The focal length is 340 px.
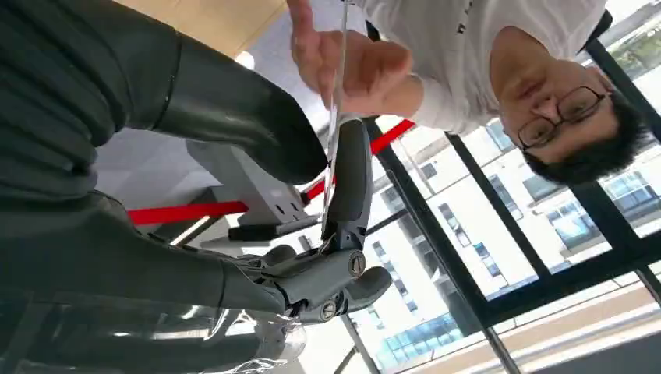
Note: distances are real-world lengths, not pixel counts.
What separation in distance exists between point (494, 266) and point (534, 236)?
0.453 metres

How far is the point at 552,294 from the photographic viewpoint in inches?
115.97

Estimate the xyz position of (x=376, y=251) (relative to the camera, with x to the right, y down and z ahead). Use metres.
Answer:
(0.517, 0.708, 3.875)

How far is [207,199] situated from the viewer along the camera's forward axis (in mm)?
3310

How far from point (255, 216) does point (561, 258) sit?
2.934 metres

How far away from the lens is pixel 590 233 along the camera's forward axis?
2.873 m

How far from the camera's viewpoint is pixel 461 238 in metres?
3.347

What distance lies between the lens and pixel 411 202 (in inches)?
136.16

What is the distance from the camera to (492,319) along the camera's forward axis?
10.387 ft

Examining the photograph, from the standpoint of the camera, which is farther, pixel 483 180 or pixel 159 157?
pixel 483 180

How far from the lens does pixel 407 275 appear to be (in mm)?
3737

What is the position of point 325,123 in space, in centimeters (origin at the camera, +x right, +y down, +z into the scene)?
(-5.6, -66.4, 338.7)

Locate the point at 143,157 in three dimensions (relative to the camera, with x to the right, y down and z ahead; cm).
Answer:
(-123.2, -21.5, 220.5)

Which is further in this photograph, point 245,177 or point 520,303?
point 520,303

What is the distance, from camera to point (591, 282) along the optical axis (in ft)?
9.264

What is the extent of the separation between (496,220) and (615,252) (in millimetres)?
921

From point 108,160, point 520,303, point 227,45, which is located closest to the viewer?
point 227,45

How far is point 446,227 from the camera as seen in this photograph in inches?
134.45

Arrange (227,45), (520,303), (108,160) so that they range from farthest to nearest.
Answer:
(520,303) > (108,160) > (227,45)

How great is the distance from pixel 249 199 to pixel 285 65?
46.18 inches

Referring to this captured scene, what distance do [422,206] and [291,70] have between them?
6.392 feet

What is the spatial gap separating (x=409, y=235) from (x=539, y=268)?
1.237 metres

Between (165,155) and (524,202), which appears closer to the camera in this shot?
(165,155)
